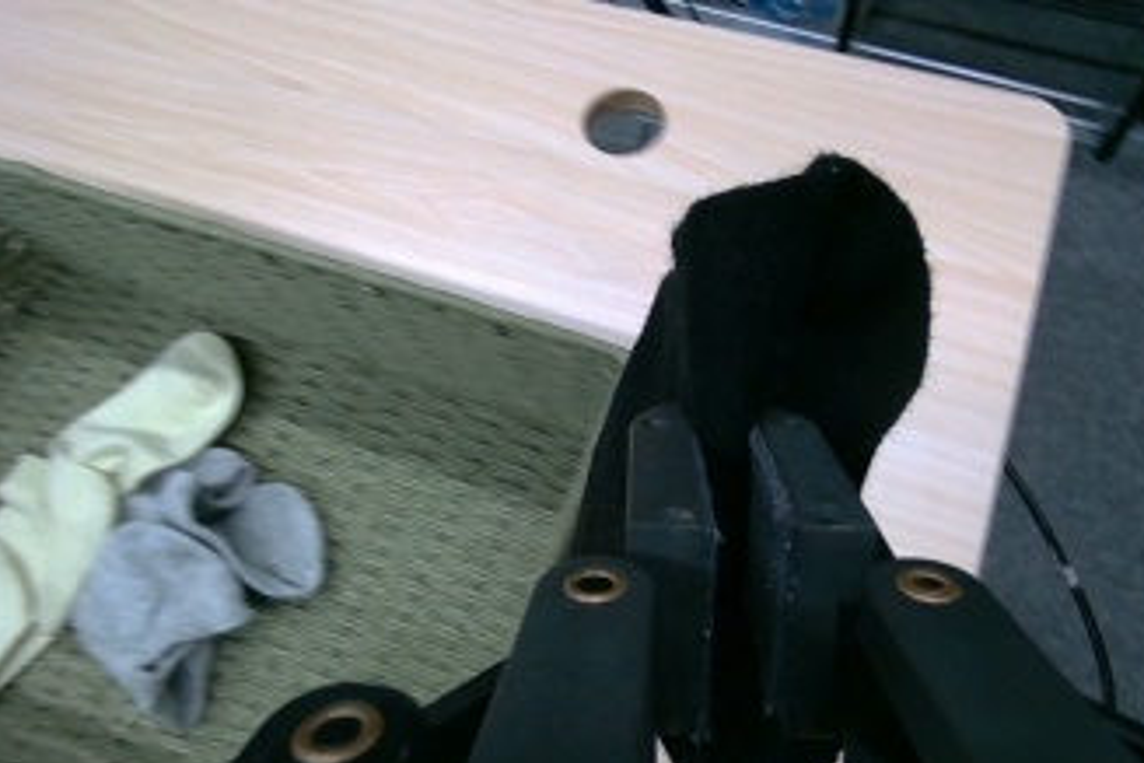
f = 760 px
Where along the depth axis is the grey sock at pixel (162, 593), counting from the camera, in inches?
13.7in
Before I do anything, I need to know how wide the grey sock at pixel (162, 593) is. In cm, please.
6.4cm
